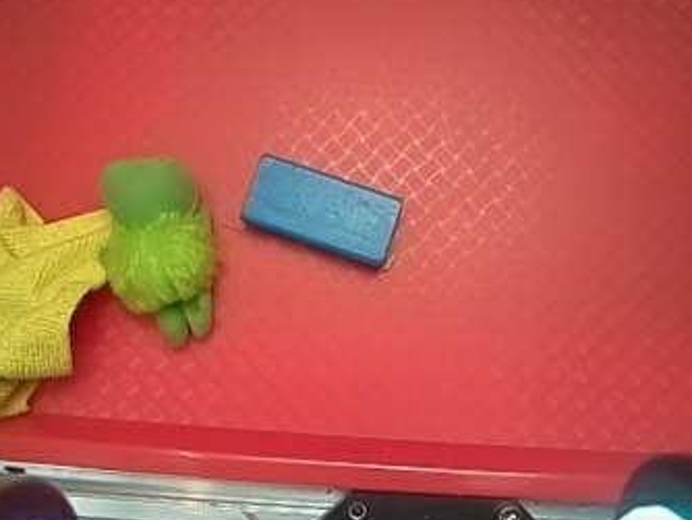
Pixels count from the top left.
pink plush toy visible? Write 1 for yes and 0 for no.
0

How far is the surface at x=405, y=498 to the surface at x=311, y=224 in mm? Number only.
121

